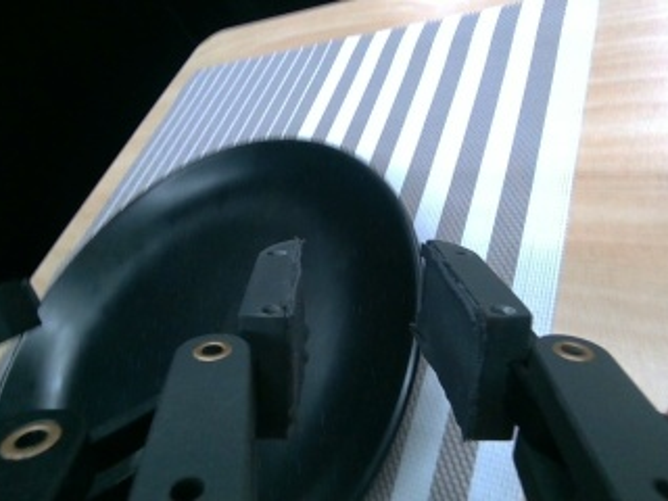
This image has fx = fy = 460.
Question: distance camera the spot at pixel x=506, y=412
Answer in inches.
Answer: 3.1

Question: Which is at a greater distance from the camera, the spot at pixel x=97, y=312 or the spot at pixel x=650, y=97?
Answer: spot at pixel x=97, y=312

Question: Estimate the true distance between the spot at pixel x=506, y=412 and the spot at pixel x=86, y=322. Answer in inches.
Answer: 8.9

